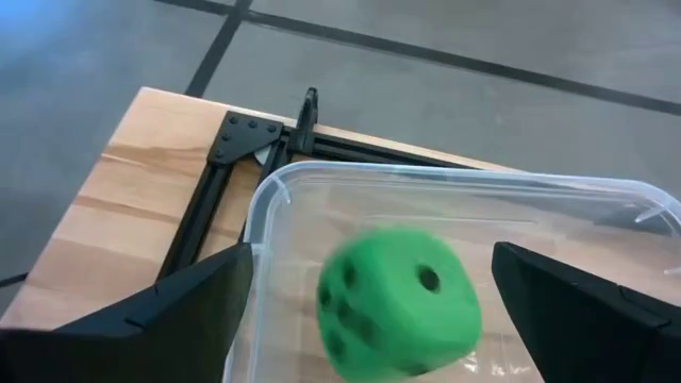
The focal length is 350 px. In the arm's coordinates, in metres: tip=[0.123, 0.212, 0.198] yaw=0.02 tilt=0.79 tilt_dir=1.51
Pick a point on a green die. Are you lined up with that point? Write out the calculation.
Green die: pixel (398, 307)
Going straight down, the gripper lands at: (337, 318)
Gap right in the image ≈ 0.022 m
Gap up in the image ≈ -0.007 m (measured in the arm's xy plane; from this camera angle, the point appears above the landing spot)
Image right, in the arm's axes = (cos(yaw), sin(yaw)) = (cos(0.02), sin(0.02)) = (1.000, 0.020)
Image up, in the arm's axes = (-sin(yaw), cos(yaw)) = (-0.020, 1.000)
Move = gap right × image right + gap up × image up = 0.022 × (1.000, 0.020) + (-0.007) × (-0.020, 1.000) = (0.022, -0.007) m
Goal = tip + move = (0.123, 0.212) + (0.022, -0.007) = (0.145, 0.205) m
Distance to move = √(0.022² + (-0.007)²) = 0.023 m
Lined up (within 0.02 m)? 0.023 ≥ 0.02, so no
